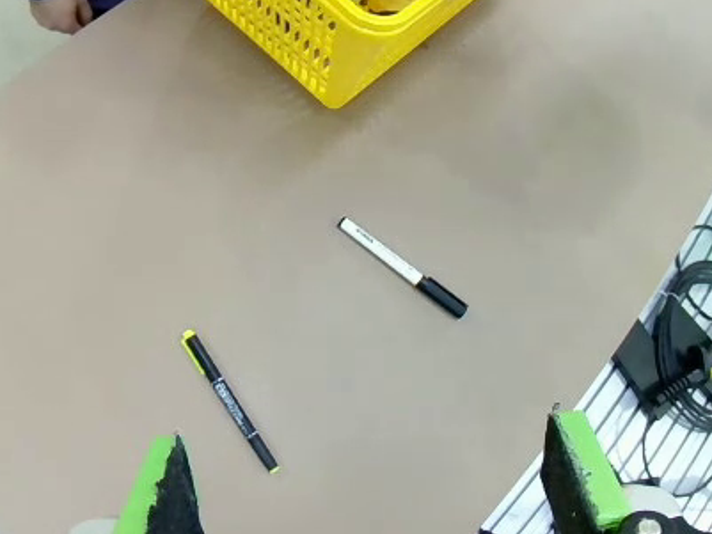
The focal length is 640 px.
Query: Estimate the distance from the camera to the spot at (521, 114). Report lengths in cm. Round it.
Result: 65 cm.
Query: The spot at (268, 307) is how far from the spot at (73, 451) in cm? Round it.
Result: 20 cm.
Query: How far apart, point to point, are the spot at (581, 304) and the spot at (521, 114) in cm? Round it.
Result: 21 cm.
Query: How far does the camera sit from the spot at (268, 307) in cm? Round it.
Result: 54 cm.
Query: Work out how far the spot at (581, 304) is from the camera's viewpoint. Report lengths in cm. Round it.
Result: 60 cm.
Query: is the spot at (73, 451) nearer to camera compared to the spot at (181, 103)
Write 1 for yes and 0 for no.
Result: 1
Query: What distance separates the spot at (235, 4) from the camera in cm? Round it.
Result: 55 cm.
